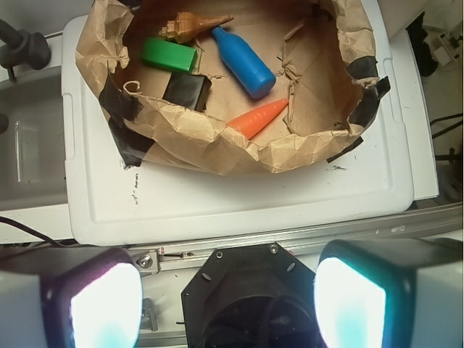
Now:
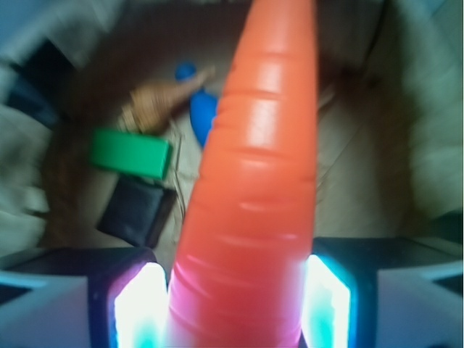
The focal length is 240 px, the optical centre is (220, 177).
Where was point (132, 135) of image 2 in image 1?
[171, 43]
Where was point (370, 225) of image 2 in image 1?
[326, 113]
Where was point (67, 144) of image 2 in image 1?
hidden
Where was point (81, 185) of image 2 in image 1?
[133, 77]
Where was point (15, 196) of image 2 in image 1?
[117, 48]
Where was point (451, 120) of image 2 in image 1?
[353, 16]
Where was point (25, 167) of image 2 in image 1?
[121, 37]
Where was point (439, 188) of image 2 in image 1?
[347, 52]
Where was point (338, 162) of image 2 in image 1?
[306, 72]
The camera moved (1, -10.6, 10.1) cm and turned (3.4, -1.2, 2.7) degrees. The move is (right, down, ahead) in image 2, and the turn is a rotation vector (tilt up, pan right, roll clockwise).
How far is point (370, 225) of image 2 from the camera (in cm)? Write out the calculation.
Match in image 1: (326, 113)
Lens distortion: too large to triangulate
Estimated depth ≈ 18.8 cm
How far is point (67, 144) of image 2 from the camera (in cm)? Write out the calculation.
Match in image 1: hidden, so can't triangulate
Estimated depth ≈ 19.3 cm
